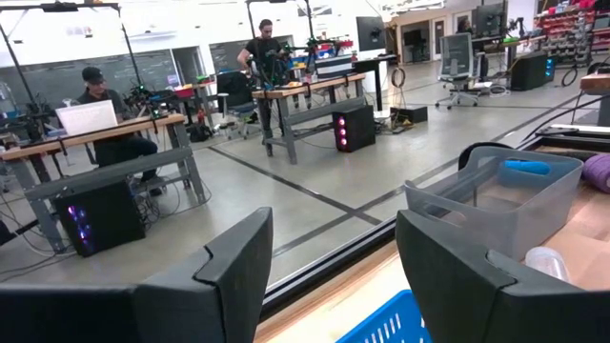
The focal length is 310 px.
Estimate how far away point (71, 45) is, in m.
3.490
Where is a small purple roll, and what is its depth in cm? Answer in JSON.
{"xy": [596, 171], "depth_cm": 45.7}
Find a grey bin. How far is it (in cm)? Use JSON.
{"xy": [502, 203], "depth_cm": 46.5}
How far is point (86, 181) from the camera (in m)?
2.220
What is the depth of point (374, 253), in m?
0.399
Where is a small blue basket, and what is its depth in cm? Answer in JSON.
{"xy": [393, 325], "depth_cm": 24.1}
